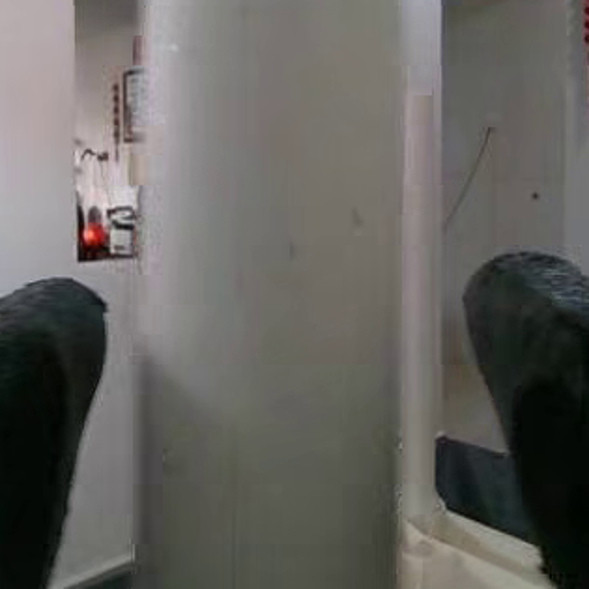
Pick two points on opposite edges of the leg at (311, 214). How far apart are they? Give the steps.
Real span ≈ 2.9 cm
Edge pixels: (148, 213), (400, 216)
Span in the image = √((400 - 148)² + (216 - 213)²) = 252 px
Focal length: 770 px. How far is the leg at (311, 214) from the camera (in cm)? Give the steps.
Depth = focal length × real span / span in the image = 770 × 2.9 / 252 = 8.9 cm
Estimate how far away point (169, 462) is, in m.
0.086
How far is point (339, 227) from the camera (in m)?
0.083
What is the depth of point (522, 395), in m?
0.082
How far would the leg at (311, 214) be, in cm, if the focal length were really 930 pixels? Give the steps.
Depth = focal length × real span / span in the image = 930 × 2.9 / 252 = 10.7 cm
